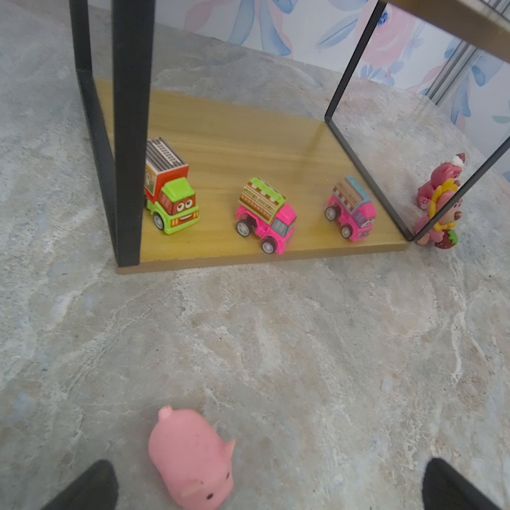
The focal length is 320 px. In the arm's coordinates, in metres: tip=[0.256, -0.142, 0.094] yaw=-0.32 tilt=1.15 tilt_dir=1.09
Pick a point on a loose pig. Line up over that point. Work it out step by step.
Loose pig: at (193, 459)
Spot straight below the gripper: (215, 505)
Offset right in the picture ≈ -0.014 m
Offset up in the picture ≈ 0.016 m
Picture right, in the arm's axes = (cos(yaw), sin(yaw)) = (cos(-0.32), sin(-0.32)) = (0.949, -0.315)
Picture up, in the arm's axes = (-sin(yaw), cos(yaw)) = (0.315, 0.949)
Move = offset right * picture right + offset up * picture up = -0.014 * (0.949, -0.315) + 0.016 * (0.315, 0.949) = (-0.008, 0.020) m
New position = tip + move = (0.256, -0.142) + (-0.008, 0.020) = (0.248, -0.122) m
Distance to move = sqrt((-0.008)^2 + 0.020^2) = 0.022 m
Lined up before moving (within 0.02 m)? 0.022 >= 0.02, so no
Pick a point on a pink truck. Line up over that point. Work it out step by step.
Pink truck: at (266, 218)
Spot straight below the gripper: (215, 505)
Offset right in the picture ≈ 0.018 m
Offset up in the picture ≈ 0.169 m
Picture right, in the arm's axes = (cos(yaw), sin(yaw)) = (cos(-0.32), sin(-0.32)) = (0.949, -0.315)
Picture up, in the arm's axes = (-sin(yaw), cos(yaw)) = (0.315, 0.949)
Move = offset right * picture right + offset up * picture up = 0.018 * (0.949, -0.315) + 0.169 * (0.315, 0.949) = (0.070, 0.155) m
New position = tip + move = (0.256, -0.142) + (0.070, 0.155) = (0.326, 0.013) m
Distance to move = sqrt(0.070^2 + 0.155^2) = 0.170 m
Lined up before moving (within 0.02 m)? 0.170 >= 0.02, so no
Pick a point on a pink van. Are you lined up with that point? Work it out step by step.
Pink van: at (351, 210)
Spot straight below the gripper: (215, 505)
Offset right in the picture ≈ 0.101 m
Offset up in the picture ≈ 0.214 m
Picture right, in the arm's axes = (cos(yaw), sin(yaw)) = (cos(-0.32), sin(-0.32)) = (0.949, -0.315)
Picture up, in the arm's axes = (-sin(yaw), cos(yaw)) = (0.315, 0.949)
Move = offset right * picture right + offset up * picture up = 0.101 * (0.949, -0.315) + 0.214 * (0.315, 0.949) = (0.163, 0.171) m
New position = tip + move = (0.256, -0.142) + (0.163, 0.171) = (0.419, 0.029) m
Distance to move = sqrt(0.163^2 + 0.171^2) = 0.236 m
Lined up (within 0.02 m)? 0.236 >= 0.02, so no
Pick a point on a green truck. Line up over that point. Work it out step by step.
Green truck: at (171, 198)
Spot straight below the gripper: (215, 505)
Offset right in the picture ≈ -0.050 m
Offset up in the picture ≈ 0.156 m
Picture right, in the arm's axes = (cos(yaw), sin(yaw)) = (cos(-0.32), sin(-0.32)) = (0.949, -0.315)
Picture up, in the arm's axes = (-sin(yaw), cos(yaw)) = (0.315, 0.949)
Move = offset right * picture right + offset up * picture up = -0.050 * (0.949, -0.315) + 0.156 * (0.315, 0.949) = (0.002, 0.164) m
New position = tip + move = (0.256, -0.142) + (0.002, 0.164) = (0.258, 0.022) m
Distance to move = sqrt(0.002^2 + 0.164^2) = 0.164 m
Lined up before moving (within 0.02 m)? 0.164 >= 0.02, so no
